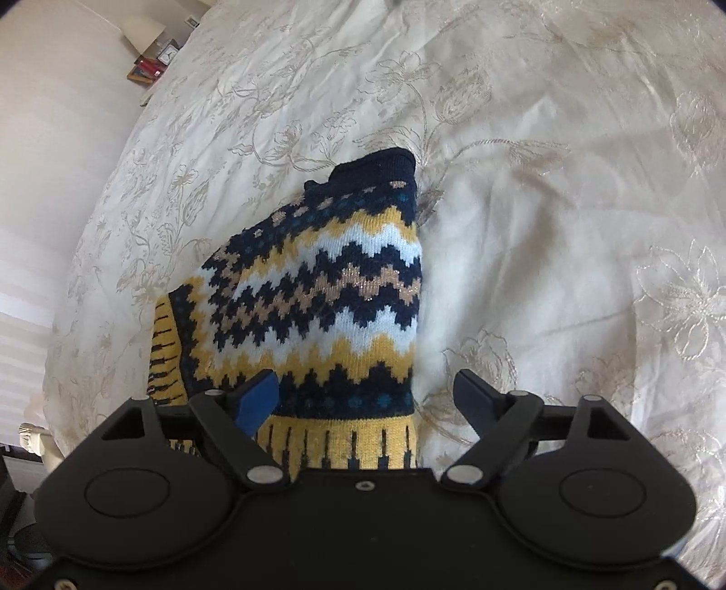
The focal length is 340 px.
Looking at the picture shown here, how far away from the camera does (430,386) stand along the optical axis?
6.71 inches

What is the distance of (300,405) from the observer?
16.5cm

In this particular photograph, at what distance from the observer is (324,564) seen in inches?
1.44

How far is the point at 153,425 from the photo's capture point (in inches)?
2.62

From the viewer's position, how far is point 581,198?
0.156m

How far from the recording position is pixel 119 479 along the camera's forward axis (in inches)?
1.76

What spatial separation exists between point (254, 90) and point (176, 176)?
167mm

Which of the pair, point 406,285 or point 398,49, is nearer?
point 406,285

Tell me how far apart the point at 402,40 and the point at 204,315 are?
31.7 centimetres

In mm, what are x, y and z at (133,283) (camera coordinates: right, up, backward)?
(-330, 20, -395)

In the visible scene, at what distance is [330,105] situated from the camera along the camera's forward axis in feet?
0.947

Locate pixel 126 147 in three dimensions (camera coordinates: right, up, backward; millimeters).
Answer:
(-650, 406, -673)

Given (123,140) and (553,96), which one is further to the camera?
(123,140)

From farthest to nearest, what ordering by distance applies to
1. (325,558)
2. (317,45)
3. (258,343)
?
(317,45) > (258,343) > (325,558)

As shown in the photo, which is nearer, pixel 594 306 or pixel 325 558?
pixel 325 558

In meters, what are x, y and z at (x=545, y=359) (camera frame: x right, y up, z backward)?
(0.086, -0.030, -0.145)

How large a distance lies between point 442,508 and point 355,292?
0.421 feet

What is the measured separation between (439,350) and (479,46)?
0.828 feet

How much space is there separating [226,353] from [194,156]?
13.44 inches

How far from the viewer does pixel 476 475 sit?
55mm

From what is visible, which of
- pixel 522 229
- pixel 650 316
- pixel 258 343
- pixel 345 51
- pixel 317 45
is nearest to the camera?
pixel 650 316

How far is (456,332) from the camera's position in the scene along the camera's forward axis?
173 millimetres

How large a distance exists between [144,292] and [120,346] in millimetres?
90
